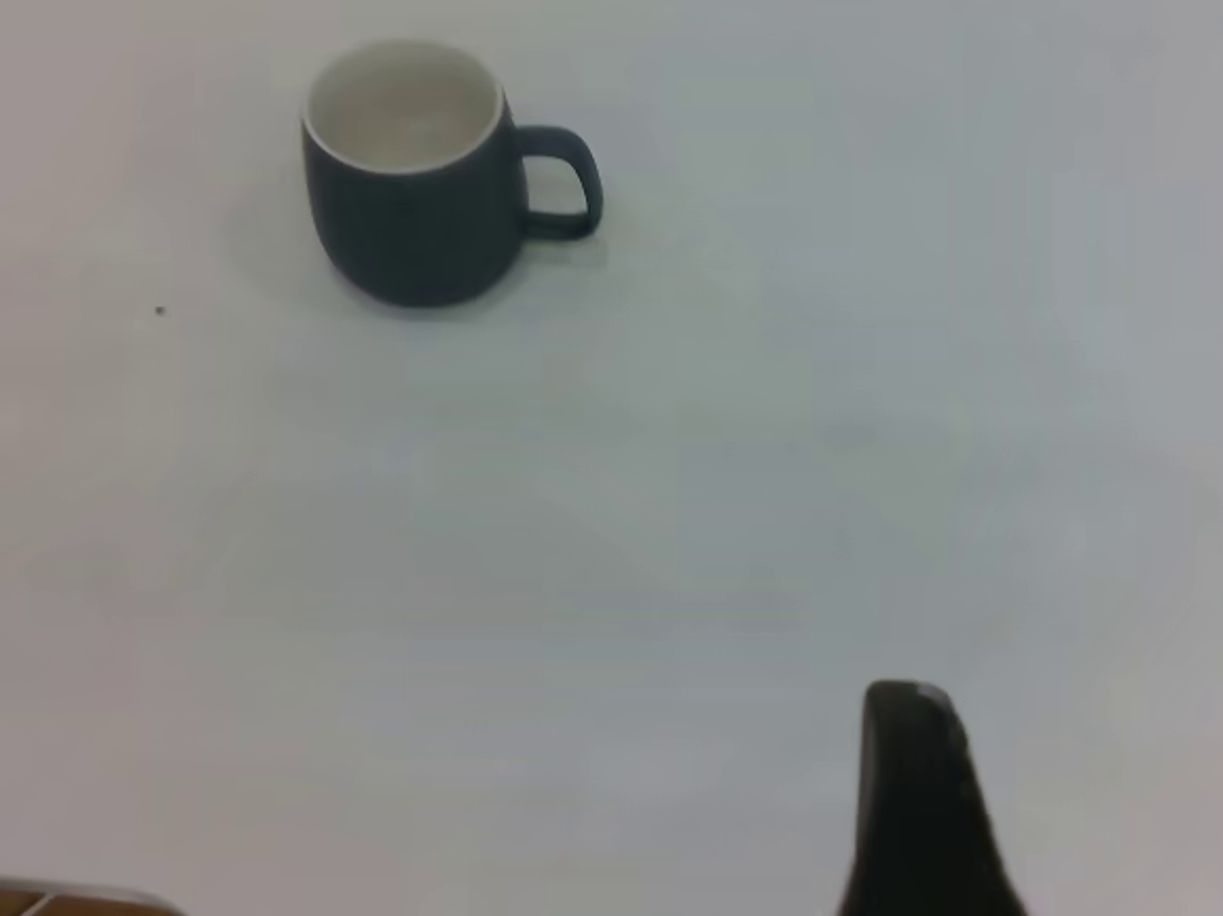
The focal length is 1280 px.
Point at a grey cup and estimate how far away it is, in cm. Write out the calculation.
Location: (411, 178)
Opposite edges: (370, 45), (500, 277)
Size in pixels = √((500 - 370)² + (277 - 45)²) = 266 px
Physical size ≈ 11.4 cm
Depth = focal length · physical size / size in pixels = 1280 · 11.4 / 266 = 54.9 cm
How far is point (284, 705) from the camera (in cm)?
49.2
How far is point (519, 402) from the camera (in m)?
0.566
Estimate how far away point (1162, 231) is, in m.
0.626
